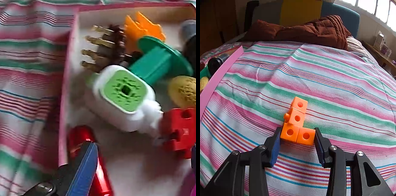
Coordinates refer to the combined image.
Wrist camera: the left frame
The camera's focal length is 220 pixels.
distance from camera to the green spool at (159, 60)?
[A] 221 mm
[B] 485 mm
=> A
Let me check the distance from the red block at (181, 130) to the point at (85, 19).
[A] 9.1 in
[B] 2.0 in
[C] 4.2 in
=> A
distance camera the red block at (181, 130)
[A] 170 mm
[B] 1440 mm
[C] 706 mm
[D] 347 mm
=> A
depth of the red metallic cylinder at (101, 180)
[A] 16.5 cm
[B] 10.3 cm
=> A
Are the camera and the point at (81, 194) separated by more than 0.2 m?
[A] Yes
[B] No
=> B
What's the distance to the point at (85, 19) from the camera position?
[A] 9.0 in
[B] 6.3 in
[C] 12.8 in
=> C
